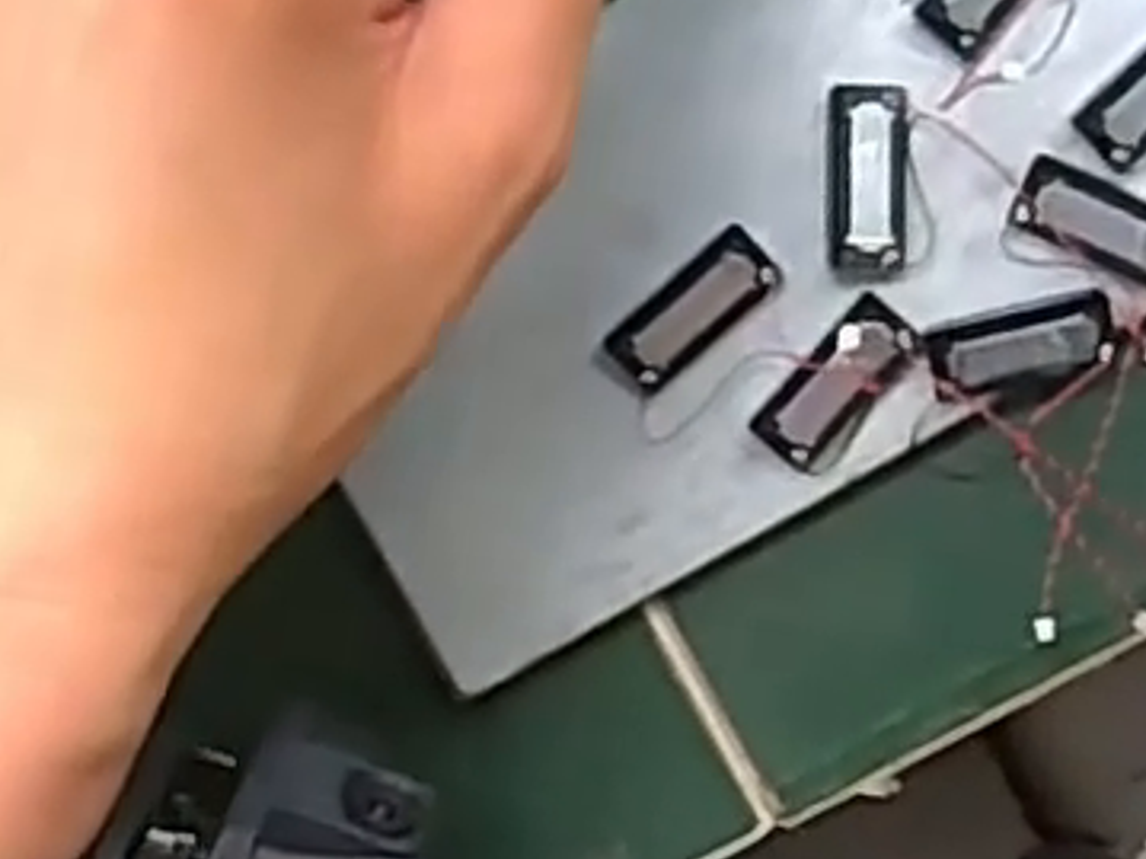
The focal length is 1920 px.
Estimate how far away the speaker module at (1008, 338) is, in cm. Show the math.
Opposite edges: (931, 373), (1116, 328)
Physical size ≈ 2.8 cm
Size in the image = √((1116 − 931)² + (373 − 328)²) = 190 px
Depth = focal length × physical size ÷ size in the image = 1920 × 2.8 ÷ 190 = 28.3 cm
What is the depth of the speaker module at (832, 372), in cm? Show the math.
Opposite edges: (901, 317), (776, 456)
Physical size ≈ 2.8 cm
Size in the image = √((901 − 776)² + (456 − 317)²) = 187 px
Depth = focal length × physical size ÷ size in the image = 1920 × 2.8 ÷ 187 = 28.7 cm
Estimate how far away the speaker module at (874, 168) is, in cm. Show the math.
Opposite edges: (868, 83), (868, 278)
Physical size ≈ 2.9 cm
Size in the image = 278 − 83 = 195 px
Depth = focal length × physical size ÷ size in the image = 1920 × 2.9 ÷ 195 = 28.6 cm
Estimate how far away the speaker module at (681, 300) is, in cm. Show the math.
Opposite edges: (620, 374), (761, 246)
Physical size ≈ 2.9 cm
Size in the image = √((761 − 620)² + (374 − 246)²) = 190 px
Depth = focal length × physical size ÷ size in the image = 1920 × 2.9 ÷ 190 = 29.3 cm
